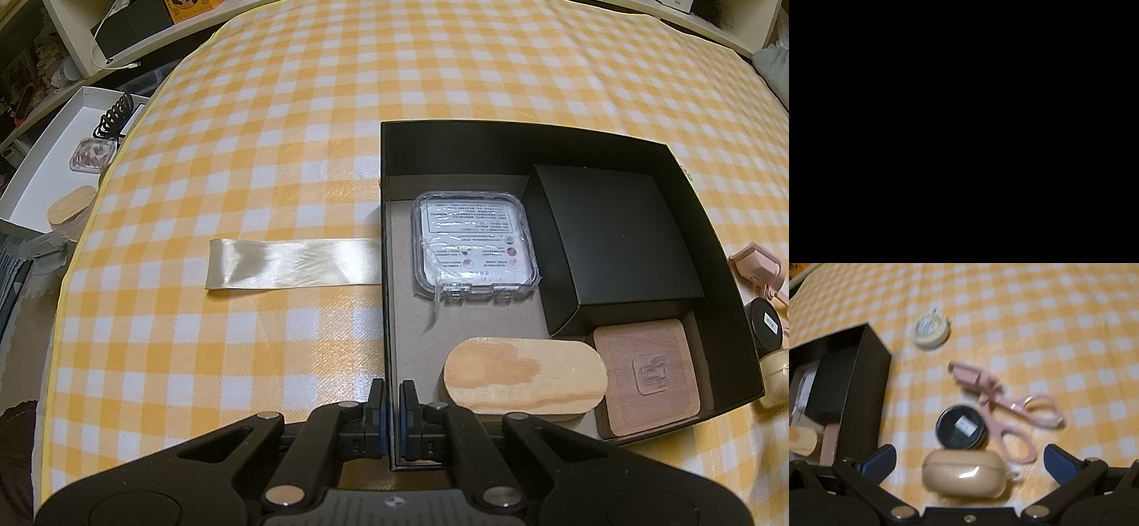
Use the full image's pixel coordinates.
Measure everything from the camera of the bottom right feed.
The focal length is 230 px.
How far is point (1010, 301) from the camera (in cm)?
29.0
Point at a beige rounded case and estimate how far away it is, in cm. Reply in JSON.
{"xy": [964, 473], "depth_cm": 16.3}
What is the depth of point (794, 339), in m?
0.38
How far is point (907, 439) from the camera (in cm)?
24.0
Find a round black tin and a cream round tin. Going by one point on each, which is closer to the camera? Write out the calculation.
Round black tin: at (961, 426), depth ≈ 21.7 cm
Cream round tin: at (930, 328), depth ≈ 28.7 cm
Compare the depths: 21.7 < 28.7
Answer: round black tin
